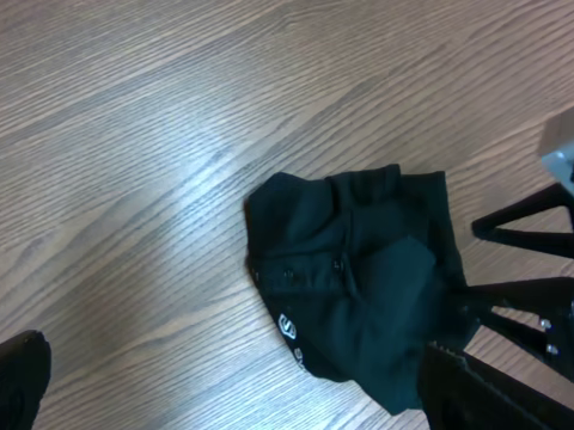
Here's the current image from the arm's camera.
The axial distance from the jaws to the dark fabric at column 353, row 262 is 8 inches.
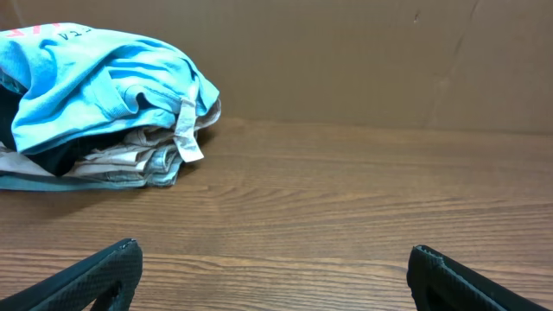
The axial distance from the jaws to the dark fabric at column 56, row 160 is 7 inches.
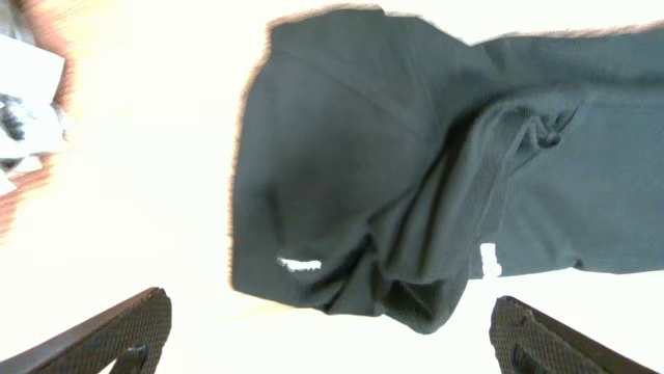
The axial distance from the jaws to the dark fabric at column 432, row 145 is 6 inches.
